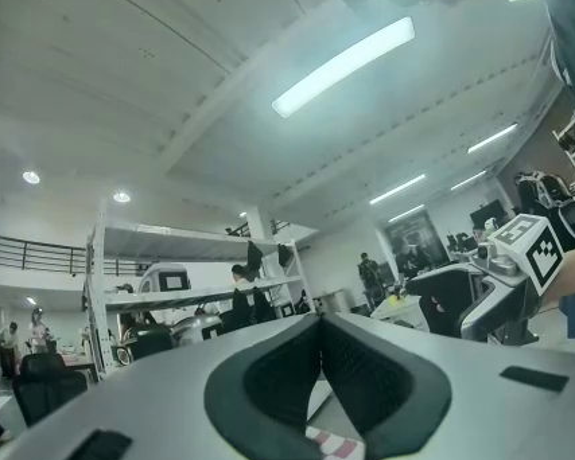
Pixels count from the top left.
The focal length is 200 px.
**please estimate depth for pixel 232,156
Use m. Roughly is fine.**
Roughly 2.34 metres.

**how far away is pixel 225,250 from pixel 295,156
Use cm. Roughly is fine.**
Roughly 154 centimetres.

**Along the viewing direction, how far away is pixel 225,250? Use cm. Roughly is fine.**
Roughly 204 centimetres.

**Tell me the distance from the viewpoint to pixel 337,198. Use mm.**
Roughly 4196 millimetres.

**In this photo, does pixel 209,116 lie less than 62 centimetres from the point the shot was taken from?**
No.

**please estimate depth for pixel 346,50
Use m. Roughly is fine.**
Roughly 1.04 metres.

